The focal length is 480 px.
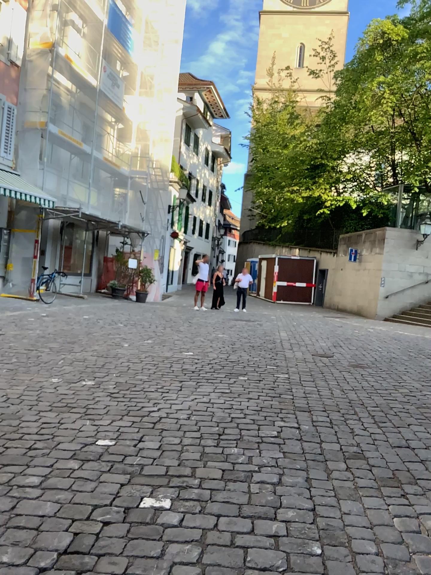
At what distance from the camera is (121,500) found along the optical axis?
95.1 inches

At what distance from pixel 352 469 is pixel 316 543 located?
961mm

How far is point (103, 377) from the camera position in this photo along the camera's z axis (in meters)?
4.79

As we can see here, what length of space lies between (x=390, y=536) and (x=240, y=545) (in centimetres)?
74

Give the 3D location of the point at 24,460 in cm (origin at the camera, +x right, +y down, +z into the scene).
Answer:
(-112, 105, 283)

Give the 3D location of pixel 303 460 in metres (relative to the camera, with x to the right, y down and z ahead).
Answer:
(0.57, 1.16, 3.10)

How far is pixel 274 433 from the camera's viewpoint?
3.59m

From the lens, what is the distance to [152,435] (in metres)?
3.36

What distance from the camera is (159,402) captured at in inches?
164

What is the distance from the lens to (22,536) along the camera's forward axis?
2057 millimetres

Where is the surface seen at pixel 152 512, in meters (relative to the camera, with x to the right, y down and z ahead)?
(-0.30, 1.12, 2.33)

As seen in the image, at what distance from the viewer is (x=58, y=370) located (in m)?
4.90

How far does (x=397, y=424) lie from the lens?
13.1 feet

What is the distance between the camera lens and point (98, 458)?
115 inches

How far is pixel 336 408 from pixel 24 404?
105 inches
